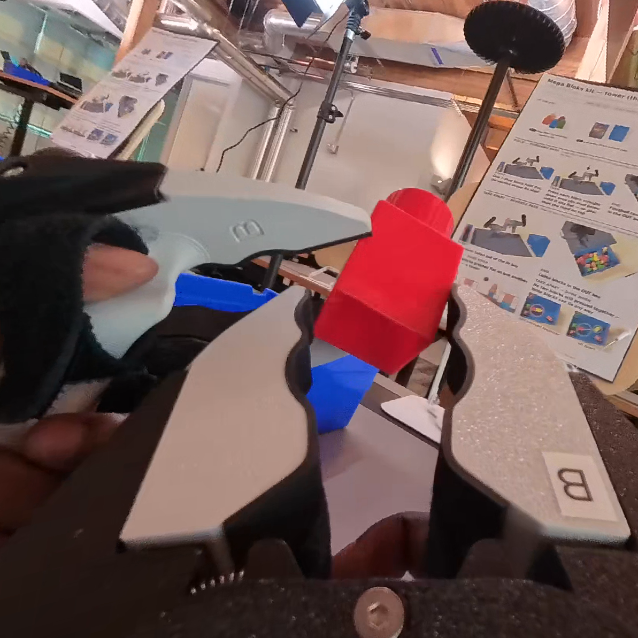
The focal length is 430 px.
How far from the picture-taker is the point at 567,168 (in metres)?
0.588

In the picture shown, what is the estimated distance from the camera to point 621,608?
49 mm

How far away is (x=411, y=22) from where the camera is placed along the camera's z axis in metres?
3.470

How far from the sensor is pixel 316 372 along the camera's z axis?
0.396 meters

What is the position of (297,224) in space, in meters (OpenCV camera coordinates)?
(-0.005, -0.027, 0.122)

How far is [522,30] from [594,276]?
1456mm

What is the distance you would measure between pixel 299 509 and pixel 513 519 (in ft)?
0.113

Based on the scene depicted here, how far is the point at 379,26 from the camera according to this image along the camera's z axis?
3.627 meters

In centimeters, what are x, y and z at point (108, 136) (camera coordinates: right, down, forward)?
(-50.9, -45.5, 116.8)

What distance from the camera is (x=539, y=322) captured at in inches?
21.30

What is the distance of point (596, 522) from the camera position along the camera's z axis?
58 millimetres

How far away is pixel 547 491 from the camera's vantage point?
6.3 cm

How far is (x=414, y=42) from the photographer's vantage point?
3.423m

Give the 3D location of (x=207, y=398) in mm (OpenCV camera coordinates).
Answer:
(-21, 16, 89)

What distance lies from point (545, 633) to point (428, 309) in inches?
3.32
